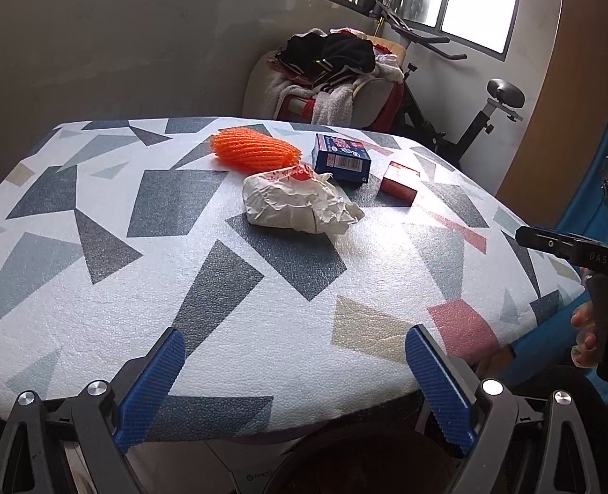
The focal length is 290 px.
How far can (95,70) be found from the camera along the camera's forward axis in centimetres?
71.6

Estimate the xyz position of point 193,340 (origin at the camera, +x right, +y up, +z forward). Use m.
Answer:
(-0.078, -0.067, 0.187)

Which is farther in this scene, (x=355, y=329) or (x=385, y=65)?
(x=385, y=65)

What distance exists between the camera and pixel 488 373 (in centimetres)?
78.7

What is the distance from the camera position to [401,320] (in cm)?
24.1

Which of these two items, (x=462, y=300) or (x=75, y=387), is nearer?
(x=75, y=387)

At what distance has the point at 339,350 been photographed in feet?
0.678

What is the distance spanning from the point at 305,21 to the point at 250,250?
152.2 cm

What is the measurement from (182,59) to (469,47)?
156.3 cm

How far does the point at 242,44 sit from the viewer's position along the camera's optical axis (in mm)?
1081

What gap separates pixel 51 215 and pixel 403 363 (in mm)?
400

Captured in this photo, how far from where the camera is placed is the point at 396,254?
31.3 cm

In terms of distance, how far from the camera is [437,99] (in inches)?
57.40

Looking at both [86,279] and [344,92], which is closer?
[86,279]

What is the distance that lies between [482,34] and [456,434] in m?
2.071

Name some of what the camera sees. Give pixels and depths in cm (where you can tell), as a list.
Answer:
- red box (401, 183): 41.2 cm
- patterned table (248, 311): 21.8 cm
- grey panel (107, 53): 71.3 cm
- crumpled white paper wrapper (300, 208): 28.9 cm
- orange foam net (253, 150)
- blue box (340, 158): 40.5 cm

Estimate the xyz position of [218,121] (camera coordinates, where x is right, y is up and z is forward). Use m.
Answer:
(-0.180, 0.266, 0.552)

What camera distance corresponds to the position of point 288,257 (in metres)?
0.274
